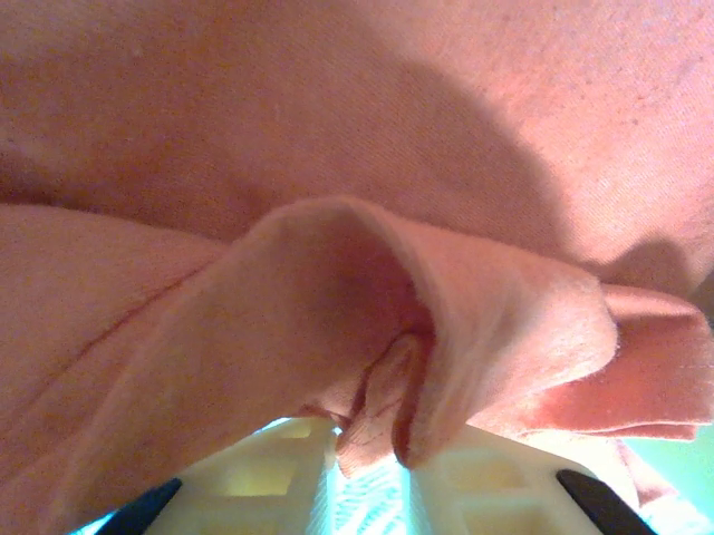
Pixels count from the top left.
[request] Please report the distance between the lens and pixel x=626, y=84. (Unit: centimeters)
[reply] around 8 centimeters
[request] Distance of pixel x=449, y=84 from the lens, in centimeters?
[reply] around 7 centimeters
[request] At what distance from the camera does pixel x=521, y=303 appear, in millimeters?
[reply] around 82 millimeters
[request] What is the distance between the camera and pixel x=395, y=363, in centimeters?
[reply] around 9 centimeters
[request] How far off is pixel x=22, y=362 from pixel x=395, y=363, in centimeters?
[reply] around 6 centimeters
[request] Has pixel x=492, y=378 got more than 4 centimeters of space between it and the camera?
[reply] yes
